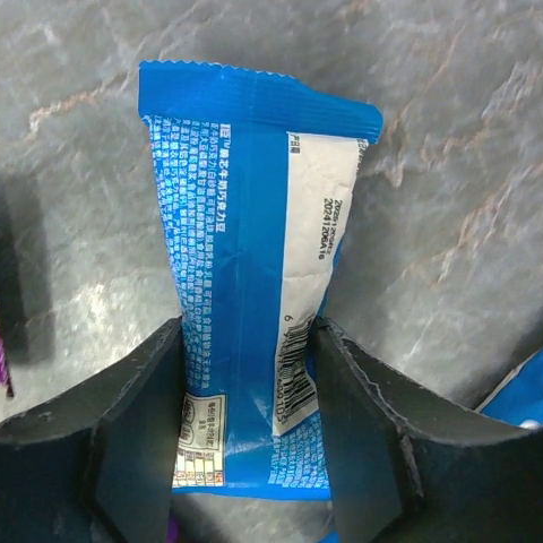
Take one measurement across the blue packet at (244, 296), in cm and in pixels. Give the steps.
Real size ≈ 11.2 cm
Endpoints: (229, 496), (262, 72)
Size in pixels = √((262 − 229)² + (496 − 72)²) = 425 px
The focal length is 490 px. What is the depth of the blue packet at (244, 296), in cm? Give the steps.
Depth = focal length × real size / size in pixels = 490 × 11.2 / 425 = 12.9 cm
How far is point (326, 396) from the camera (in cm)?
11.0
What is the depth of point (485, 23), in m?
0.134
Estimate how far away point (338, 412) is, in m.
0.096
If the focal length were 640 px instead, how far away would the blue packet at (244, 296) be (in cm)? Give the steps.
Depth = focal length × real size / size in pixels = 640 × 11.2 / 425 = 16.9 cm
